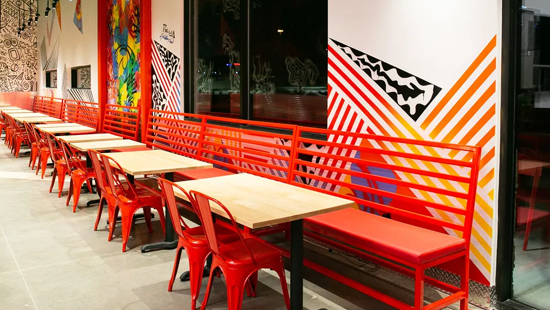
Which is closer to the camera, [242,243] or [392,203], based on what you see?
[242,243]

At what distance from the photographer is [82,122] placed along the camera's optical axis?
12013 millimetres

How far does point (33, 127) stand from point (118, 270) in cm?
534

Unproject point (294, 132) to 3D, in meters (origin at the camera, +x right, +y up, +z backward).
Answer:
(0.18, 0.22, -4.75)

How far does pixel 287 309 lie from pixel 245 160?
233 cm

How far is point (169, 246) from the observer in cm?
466

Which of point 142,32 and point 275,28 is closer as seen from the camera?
point 275,28

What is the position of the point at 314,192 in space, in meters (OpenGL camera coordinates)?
(0.28, -0.26, -3.52)

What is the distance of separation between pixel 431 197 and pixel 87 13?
36.2ft

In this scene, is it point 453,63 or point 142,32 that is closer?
point 453,63

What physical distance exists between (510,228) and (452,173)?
0.53 meters

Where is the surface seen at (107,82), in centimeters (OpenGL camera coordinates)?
(-386, 167, -1119)

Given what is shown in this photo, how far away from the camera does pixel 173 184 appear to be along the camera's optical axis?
3.35 metres

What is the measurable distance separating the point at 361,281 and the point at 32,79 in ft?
59.4

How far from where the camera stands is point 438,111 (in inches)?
153

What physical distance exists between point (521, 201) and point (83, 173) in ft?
15.5

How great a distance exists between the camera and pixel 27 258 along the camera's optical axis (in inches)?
172

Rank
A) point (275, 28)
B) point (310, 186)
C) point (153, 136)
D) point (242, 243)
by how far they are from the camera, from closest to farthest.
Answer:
1. point (242, 243)
2. point (310, 186)
3. point (275, 28)
4. point (153, 136)

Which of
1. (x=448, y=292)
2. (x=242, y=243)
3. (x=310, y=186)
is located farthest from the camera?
(x=310, y=186)

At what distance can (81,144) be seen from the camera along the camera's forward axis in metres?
6.07

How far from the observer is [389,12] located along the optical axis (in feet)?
13.8

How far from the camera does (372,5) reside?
4.36 m

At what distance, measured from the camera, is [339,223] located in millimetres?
3653
